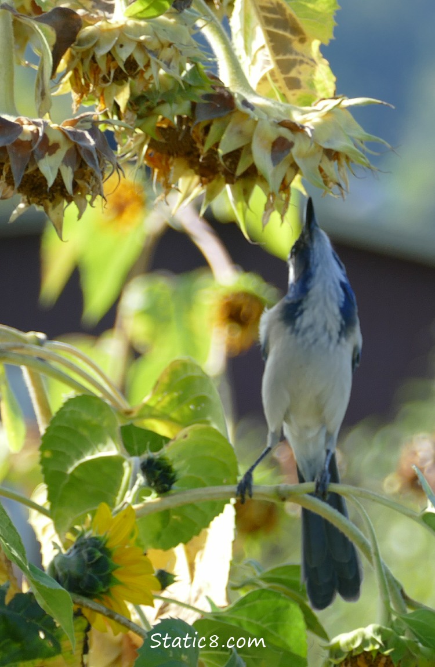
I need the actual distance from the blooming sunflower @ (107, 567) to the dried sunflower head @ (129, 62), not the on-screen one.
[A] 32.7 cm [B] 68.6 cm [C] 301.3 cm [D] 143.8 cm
[A]
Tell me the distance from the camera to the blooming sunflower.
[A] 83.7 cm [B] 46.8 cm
[A]
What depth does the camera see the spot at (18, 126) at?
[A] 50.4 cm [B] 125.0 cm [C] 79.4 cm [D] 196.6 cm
[C]
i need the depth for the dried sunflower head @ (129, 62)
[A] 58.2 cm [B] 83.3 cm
[B]
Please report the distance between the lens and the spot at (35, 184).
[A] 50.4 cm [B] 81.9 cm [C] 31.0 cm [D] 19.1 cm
[B]
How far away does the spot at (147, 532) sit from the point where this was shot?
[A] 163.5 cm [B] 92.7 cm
[B]
